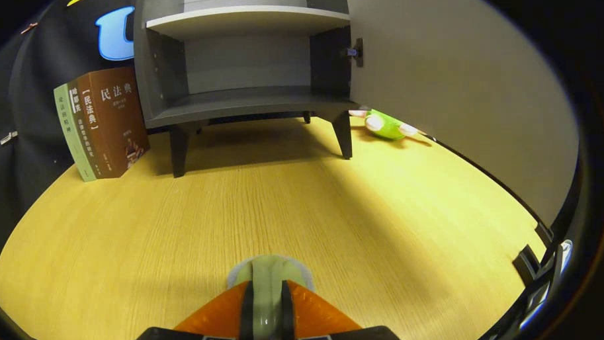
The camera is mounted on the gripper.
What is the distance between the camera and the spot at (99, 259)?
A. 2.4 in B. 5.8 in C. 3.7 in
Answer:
B
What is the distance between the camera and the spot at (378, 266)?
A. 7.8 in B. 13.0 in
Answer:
A
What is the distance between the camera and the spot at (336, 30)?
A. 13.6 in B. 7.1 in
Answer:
A
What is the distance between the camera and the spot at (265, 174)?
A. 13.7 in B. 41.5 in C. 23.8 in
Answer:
A
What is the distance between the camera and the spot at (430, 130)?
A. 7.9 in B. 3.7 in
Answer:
A
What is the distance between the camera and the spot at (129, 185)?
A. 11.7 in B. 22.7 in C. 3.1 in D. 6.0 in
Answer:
A
